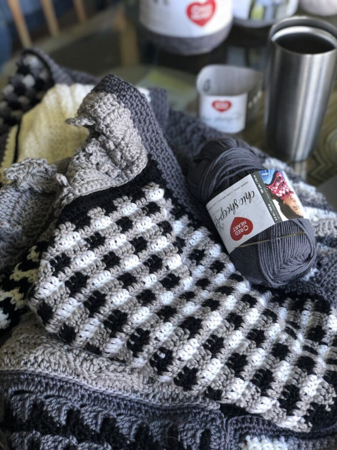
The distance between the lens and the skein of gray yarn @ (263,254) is 577 millimeters.
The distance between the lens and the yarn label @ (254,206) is 589 millimeters.
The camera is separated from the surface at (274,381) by 537 millimeters.
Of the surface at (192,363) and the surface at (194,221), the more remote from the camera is the surface at (194,221).
